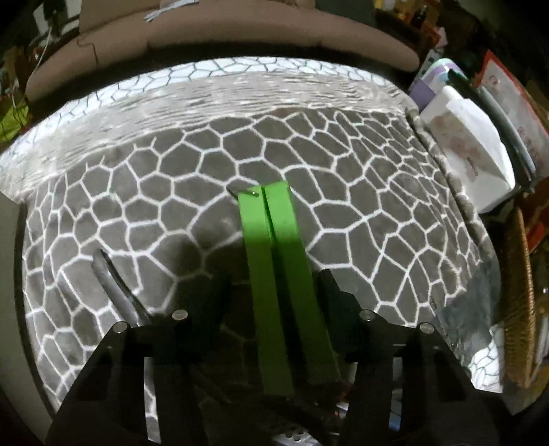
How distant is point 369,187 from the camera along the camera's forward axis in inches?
6.71

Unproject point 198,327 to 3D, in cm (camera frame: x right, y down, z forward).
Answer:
(-2.9, 4.2, 7.2)

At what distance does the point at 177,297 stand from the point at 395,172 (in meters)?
0.22

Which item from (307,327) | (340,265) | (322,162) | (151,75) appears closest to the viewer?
(307,327)

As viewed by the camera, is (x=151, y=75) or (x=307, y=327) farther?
(x=151, y=75)

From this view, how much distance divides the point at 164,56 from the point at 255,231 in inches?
29.43

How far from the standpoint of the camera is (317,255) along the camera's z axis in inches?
5.43

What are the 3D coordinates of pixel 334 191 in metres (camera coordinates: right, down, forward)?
(0.048, -0.023, 0.161)

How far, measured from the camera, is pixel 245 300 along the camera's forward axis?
0.12 metres

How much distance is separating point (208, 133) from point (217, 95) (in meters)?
0.06

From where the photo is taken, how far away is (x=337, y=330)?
74mm

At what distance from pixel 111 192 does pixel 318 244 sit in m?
0.16

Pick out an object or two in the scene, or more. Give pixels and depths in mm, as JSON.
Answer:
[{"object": "grey cracked-pattern tablecloth", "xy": [360, 223], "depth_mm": 154}, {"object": "small bent metal clip", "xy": [245, 193], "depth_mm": 124}]

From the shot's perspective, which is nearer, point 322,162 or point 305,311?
point 305,311

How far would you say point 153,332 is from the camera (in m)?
0.07

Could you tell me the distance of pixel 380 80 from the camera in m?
0.28

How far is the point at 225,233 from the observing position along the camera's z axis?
133 mm

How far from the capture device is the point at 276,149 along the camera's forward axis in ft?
0.56
